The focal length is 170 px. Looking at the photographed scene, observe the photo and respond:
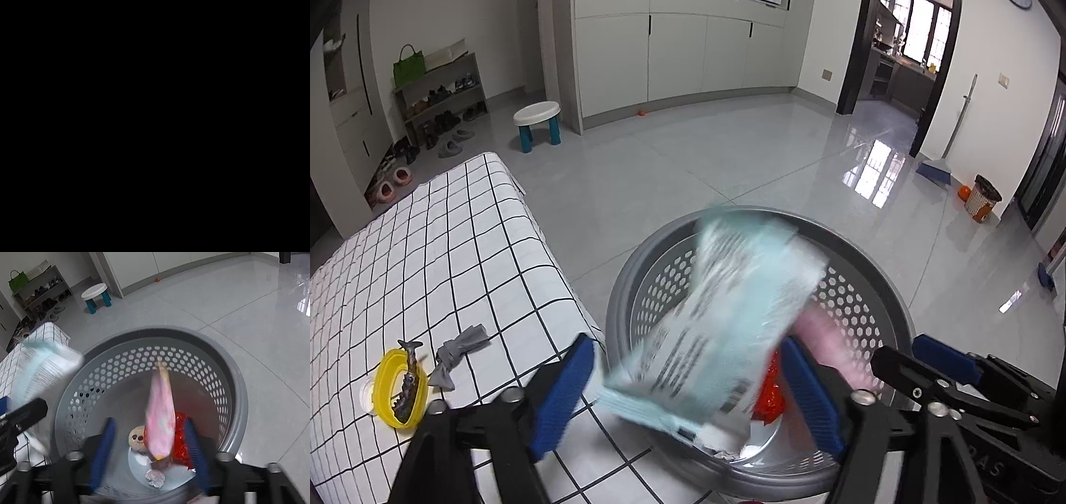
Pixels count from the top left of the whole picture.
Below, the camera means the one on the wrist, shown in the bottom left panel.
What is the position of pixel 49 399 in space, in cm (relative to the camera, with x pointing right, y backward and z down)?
(-9.0, -12.9, 1.8)

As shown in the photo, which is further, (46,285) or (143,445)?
(46,285)

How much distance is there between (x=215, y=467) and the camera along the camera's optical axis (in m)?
0.074

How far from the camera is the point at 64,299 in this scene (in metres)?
2.249

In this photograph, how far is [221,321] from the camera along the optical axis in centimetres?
94.2

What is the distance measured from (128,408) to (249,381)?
55.0 centimetres

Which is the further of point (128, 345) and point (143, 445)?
point (143, 445)

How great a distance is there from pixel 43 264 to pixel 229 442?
2.863 m

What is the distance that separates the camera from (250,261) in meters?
1.553

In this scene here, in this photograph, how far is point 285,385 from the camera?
600 mm

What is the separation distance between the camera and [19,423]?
0.092m

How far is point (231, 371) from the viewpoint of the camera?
17.8 centimetres

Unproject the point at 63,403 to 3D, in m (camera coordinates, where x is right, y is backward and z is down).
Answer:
(-0.139, -0.237, 0.038)

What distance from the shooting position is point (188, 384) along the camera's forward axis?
305mm

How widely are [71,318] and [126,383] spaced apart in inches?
64.81

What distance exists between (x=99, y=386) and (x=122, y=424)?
12.1cm

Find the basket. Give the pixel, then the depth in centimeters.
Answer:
(236, 387), 16.4 centimeters

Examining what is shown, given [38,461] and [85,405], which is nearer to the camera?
[38,461]
